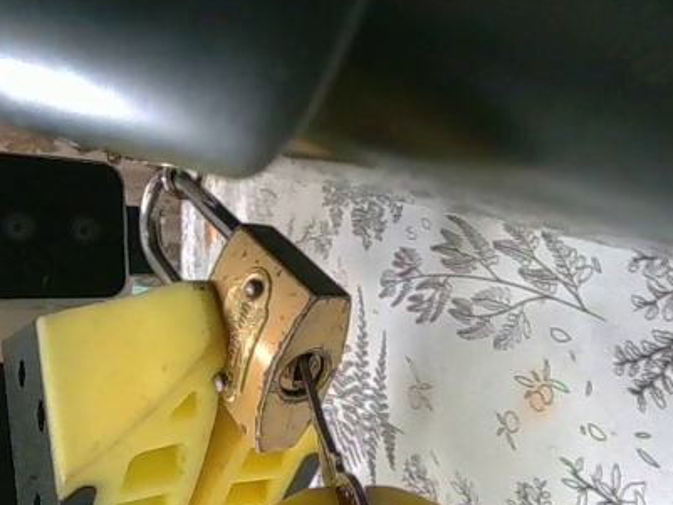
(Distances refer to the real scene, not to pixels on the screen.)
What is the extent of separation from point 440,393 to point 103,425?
12.2cm

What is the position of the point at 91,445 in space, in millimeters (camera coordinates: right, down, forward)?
(-40, 31, 105)

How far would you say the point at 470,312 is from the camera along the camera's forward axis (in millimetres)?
189

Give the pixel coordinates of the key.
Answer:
(324, 442)

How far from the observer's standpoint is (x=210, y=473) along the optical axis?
0.124m

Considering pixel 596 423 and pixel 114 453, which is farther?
pixel 596 423

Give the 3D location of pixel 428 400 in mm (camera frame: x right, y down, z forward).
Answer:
(30, 48, 209)

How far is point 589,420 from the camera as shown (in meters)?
0.144

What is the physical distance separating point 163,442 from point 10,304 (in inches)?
3.57

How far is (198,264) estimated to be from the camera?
1.952 feet

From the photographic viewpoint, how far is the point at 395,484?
23.1 centimetres

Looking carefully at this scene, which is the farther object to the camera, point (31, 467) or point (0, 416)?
point (0, 416)

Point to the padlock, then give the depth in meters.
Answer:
(277,349), 0.098 meters

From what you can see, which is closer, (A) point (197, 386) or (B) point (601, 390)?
(A) point (197, 386)

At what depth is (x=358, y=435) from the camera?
260mm

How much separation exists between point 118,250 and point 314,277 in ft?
0.375

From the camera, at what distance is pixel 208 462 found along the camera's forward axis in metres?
0.122

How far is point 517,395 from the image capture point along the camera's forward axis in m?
0.168

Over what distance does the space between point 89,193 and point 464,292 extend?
0.113 metres
